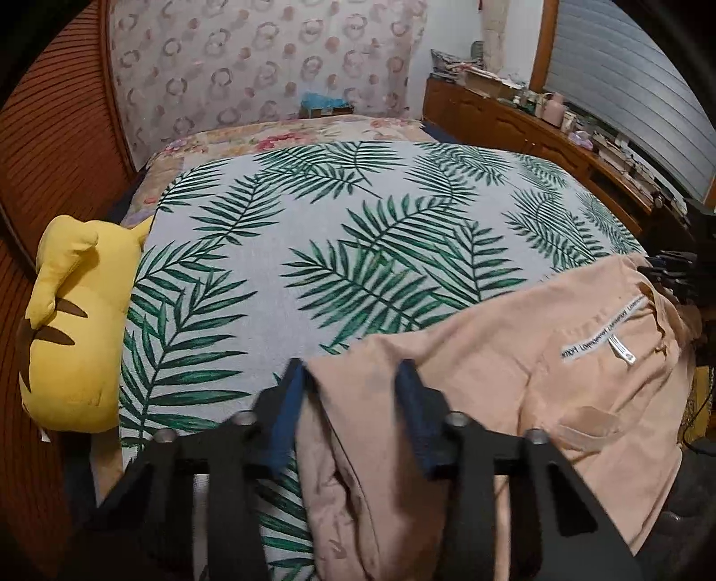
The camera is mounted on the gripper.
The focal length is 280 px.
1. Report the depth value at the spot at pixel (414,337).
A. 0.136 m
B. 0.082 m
A. 0.136 m
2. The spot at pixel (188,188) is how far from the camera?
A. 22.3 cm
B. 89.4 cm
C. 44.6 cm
A. 22.3 cm
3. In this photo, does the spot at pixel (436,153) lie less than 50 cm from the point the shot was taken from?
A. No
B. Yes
B. Yes
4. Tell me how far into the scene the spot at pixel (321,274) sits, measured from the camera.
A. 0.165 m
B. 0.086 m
A. 0.165 m
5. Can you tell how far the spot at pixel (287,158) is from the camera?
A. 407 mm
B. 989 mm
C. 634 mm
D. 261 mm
D. 261 mm
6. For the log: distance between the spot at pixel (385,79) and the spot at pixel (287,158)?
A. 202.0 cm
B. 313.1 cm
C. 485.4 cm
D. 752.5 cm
A. 202.0 cm
